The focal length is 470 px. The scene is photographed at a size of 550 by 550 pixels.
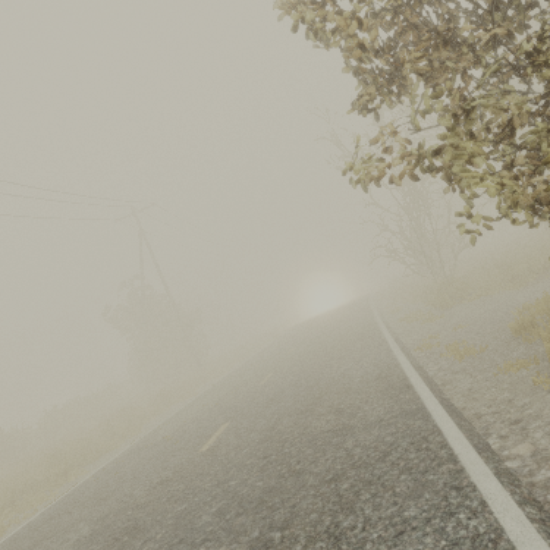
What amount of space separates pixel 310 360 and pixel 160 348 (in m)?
21.1

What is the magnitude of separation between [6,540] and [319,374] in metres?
5.94

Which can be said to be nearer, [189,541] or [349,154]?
[189,541]

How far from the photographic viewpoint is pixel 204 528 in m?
4.99

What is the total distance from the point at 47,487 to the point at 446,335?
10.4 meters

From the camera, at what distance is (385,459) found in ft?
15.4

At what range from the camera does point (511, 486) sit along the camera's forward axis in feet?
11.1

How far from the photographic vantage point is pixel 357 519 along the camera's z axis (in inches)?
150

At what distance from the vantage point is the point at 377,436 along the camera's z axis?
5.43 metres

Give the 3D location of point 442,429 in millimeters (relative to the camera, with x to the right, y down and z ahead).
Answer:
(1765, 1586, 4878)

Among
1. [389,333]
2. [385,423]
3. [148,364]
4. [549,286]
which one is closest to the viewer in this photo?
[385,423]

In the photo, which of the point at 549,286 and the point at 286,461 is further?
the point at 549,286

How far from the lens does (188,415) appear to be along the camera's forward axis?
1372 cm

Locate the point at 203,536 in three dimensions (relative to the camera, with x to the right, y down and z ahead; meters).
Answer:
(-0.60, 2.37, 4.83)

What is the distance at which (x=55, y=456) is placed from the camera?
14.4 metres

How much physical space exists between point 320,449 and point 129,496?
3.30 metres

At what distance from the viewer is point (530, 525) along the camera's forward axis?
9.34ft

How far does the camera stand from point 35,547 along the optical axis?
730 centimetres

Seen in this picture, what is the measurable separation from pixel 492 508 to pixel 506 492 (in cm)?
21

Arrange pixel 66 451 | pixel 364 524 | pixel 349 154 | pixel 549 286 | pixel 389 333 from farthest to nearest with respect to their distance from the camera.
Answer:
pixel 349 154 → pixel 66 451 → pixel 389 333 → pixel 549 286 → pixel 364 524

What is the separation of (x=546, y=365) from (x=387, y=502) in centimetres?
318
